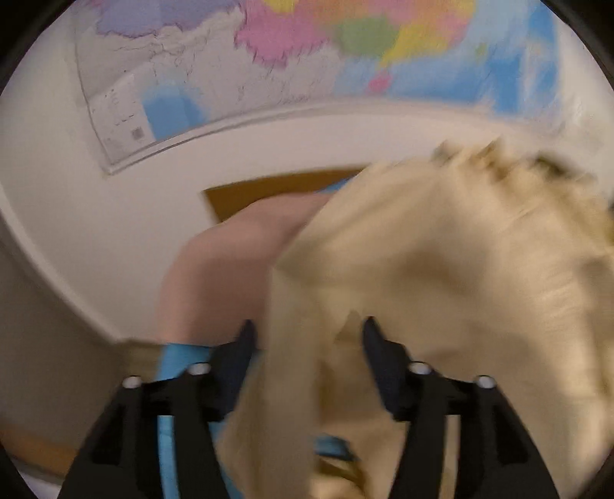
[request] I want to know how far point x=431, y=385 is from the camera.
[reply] about 63 mm
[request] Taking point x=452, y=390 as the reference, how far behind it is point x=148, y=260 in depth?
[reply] about 530 mm
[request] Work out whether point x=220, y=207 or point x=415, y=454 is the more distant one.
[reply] point x=220, y=207
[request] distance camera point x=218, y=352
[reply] about 84 mm
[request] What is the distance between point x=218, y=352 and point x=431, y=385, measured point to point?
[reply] about 79 mm
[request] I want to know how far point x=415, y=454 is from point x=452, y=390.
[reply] about 33 mm
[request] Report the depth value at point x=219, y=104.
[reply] about 303 mm
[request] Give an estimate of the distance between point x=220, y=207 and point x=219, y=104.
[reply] about 203 mm
